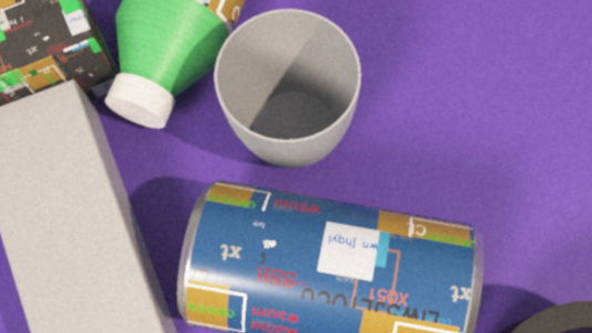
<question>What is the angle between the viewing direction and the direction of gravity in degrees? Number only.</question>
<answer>19</answer>
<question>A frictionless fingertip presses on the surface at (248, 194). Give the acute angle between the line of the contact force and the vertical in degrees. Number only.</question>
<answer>47</answer>
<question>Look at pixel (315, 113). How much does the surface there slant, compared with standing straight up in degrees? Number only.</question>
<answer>90</answer>
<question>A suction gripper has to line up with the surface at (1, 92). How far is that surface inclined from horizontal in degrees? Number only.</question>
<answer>90</answer>
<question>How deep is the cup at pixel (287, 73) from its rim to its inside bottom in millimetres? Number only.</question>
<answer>63</answer>
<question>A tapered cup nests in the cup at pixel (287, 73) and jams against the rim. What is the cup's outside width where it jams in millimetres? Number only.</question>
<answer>61</answer>
